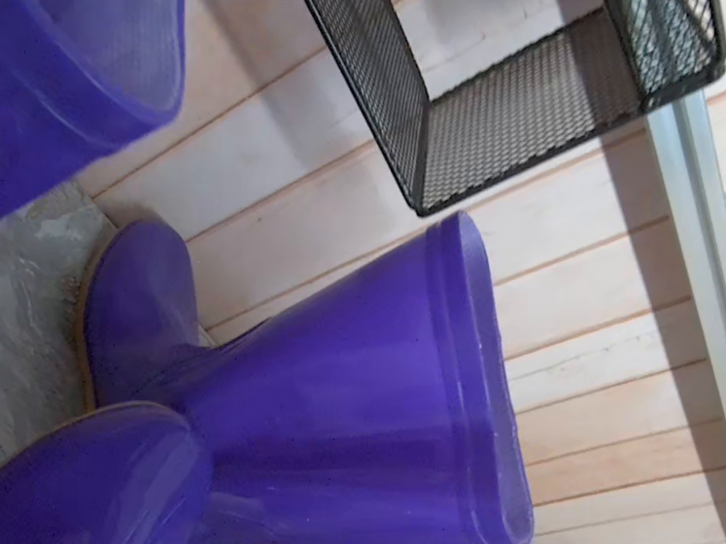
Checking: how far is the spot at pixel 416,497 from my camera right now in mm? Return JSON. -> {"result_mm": 274}
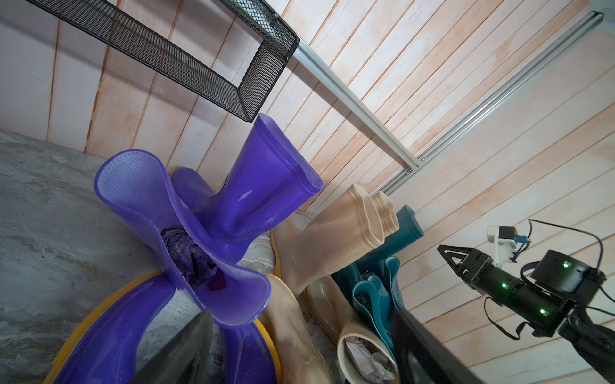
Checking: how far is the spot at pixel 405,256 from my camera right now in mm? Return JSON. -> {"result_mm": 825}
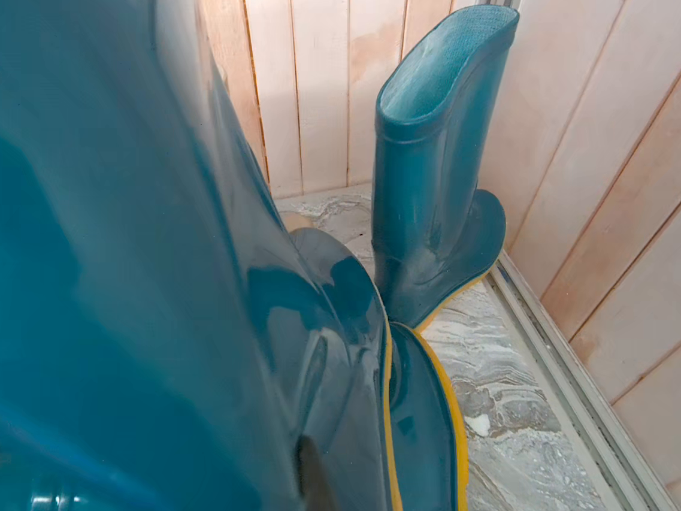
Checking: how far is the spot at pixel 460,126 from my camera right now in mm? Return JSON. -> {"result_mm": 288}
